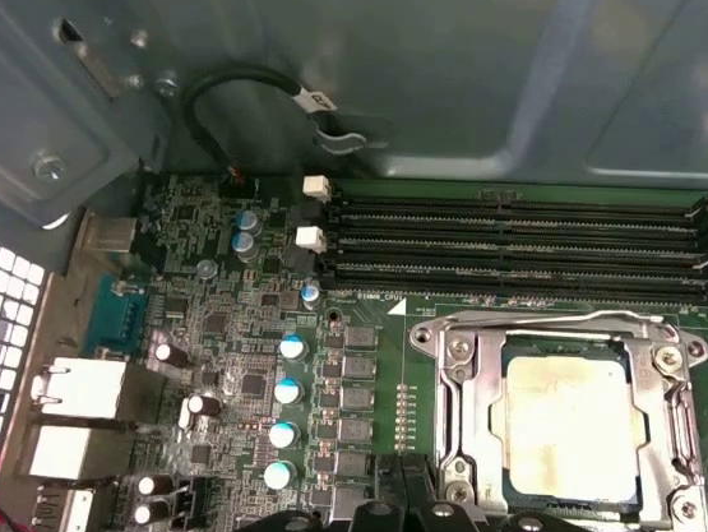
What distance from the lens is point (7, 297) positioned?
0.141m

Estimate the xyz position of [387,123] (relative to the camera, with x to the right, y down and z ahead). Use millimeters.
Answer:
(12, -49, 175)

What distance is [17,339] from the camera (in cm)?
14.5

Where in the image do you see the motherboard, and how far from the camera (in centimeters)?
[221,348], 18.2 centimeters

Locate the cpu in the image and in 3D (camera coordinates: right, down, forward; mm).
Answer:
[567, 424], at (68, 50, 157)

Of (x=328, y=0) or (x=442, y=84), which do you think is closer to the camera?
(x=328, y=0)

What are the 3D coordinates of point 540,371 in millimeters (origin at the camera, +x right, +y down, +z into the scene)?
(61, 35, 163)

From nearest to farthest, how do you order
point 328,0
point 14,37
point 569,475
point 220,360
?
point 14,37, point 328,0, point 569,475, point 220,360

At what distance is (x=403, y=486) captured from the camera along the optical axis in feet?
0.428

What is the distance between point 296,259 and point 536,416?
0.094 m

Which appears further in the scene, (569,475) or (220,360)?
(220,360)

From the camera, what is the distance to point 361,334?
174 mm

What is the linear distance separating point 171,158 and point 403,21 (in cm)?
10.7

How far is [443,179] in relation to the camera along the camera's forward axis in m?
0.200

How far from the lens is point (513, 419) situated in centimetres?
15.9

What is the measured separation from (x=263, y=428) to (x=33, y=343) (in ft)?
0.243

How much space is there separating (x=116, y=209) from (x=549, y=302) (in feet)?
0.522

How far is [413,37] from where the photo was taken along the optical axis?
138 millimetres

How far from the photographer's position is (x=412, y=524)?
0.109 meters
